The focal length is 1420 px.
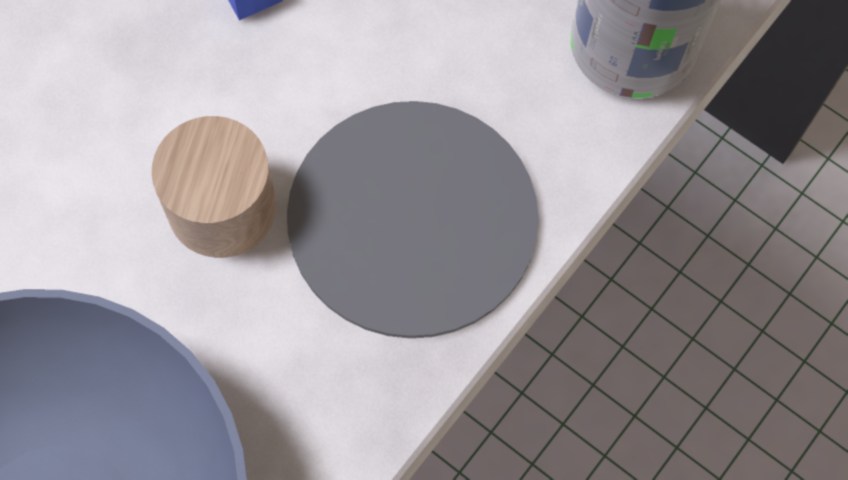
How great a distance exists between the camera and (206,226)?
1.727 feet

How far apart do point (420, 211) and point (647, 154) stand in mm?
96

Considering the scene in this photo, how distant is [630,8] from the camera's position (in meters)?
0.519

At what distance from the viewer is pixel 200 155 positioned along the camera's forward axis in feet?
1.746

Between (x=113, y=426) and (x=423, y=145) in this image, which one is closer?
(x=113, y=426)

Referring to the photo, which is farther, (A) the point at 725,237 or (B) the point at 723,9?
(A) the point at 725,237

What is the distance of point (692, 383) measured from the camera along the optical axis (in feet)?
4.688

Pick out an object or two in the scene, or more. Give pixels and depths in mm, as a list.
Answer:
- cylinder [215,186]: 528 mm

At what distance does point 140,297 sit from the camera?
0.553 metres

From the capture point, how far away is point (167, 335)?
492 mm

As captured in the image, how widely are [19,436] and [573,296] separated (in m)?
0.979

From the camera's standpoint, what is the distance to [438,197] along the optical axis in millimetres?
565

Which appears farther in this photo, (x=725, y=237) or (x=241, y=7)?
(x=725, y=237)

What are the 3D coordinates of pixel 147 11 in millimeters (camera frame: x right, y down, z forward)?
(-116, -96, 597)

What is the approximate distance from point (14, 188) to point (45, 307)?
0.085 m

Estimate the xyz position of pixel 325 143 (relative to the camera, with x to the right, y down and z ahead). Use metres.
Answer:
(-0.040, -0.039, 0.573)

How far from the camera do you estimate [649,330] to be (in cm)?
144.8

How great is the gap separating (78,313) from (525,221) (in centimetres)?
17.6
